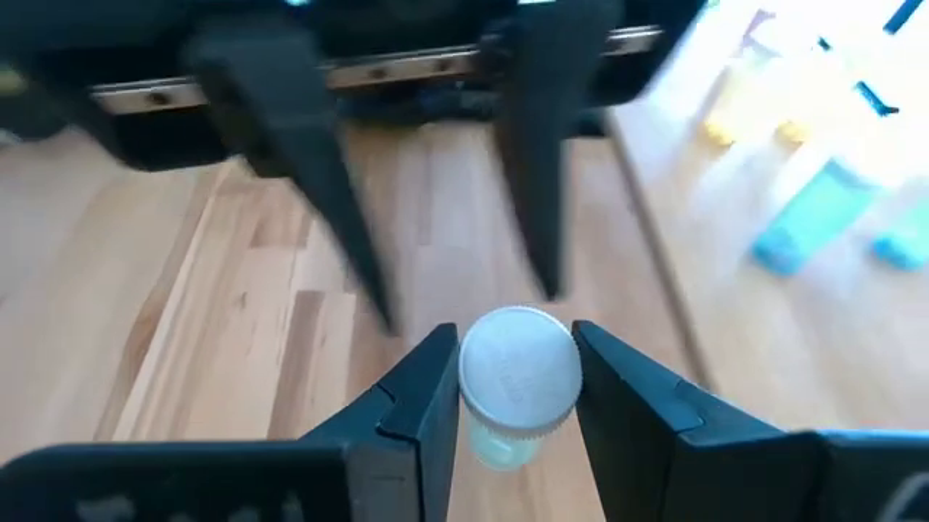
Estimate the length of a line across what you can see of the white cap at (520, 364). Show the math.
Actual size: about 2.7 cm
Endpoints: (520, 306), (520, 437)
Size in pixels = 437 - 306 = 131 px
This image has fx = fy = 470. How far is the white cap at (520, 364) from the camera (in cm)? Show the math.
Distance = focal length * actual size / size in pixels = 470 * 2.7 / 131 = 9.7 cm
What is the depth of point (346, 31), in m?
0.12
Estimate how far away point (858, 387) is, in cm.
18.9
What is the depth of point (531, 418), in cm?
8.9
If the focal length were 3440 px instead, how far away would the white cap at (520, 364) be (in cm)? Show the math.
Distance = focal length * actual size / size in pixels = 3440 * 2.7 / 131 = 70.9 cm
